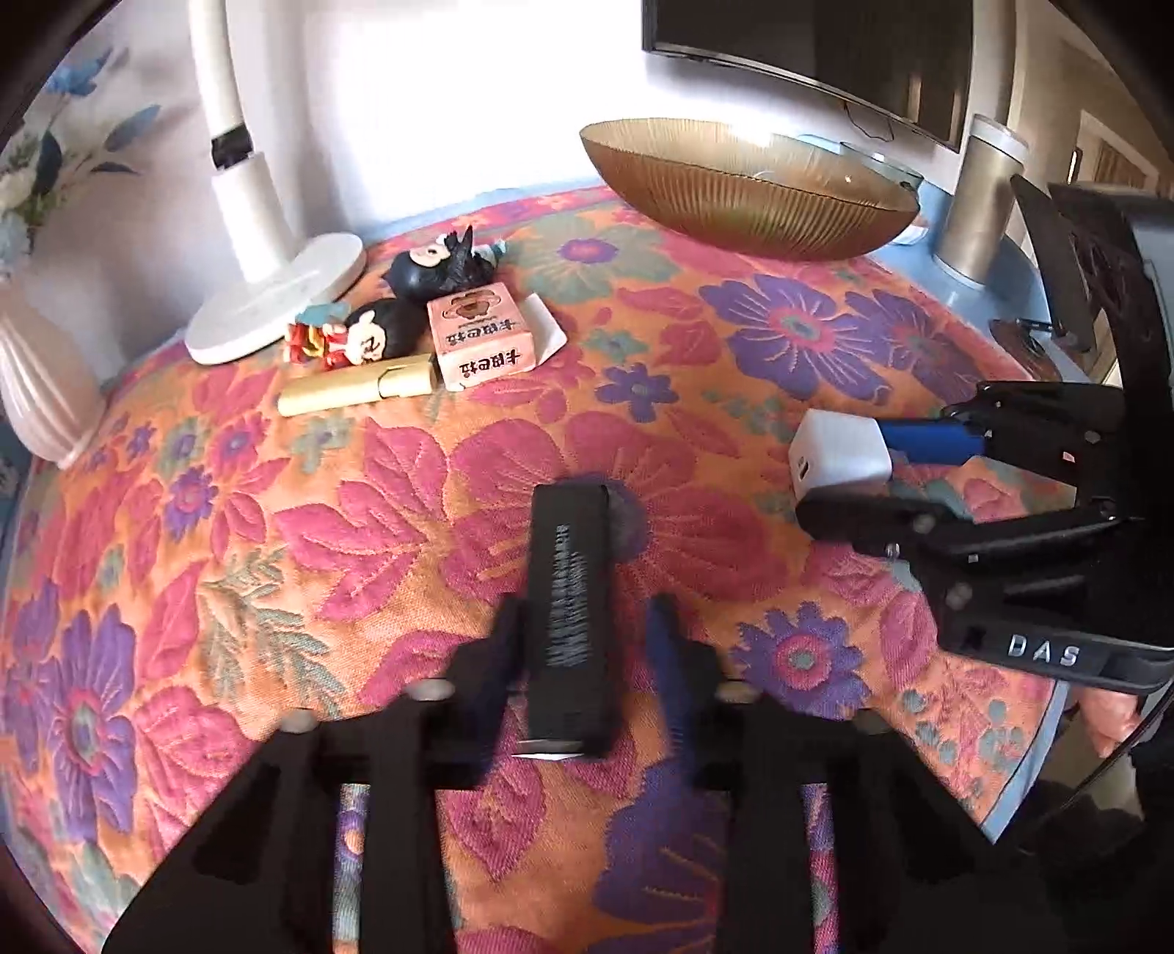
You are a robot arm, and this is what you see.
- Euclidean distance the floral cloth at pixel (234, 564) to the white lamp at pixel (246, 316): 0.194 meters
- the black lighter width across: 0.021 meters
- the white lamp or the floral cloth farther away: the white lamp
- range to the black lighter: 0.094 meters
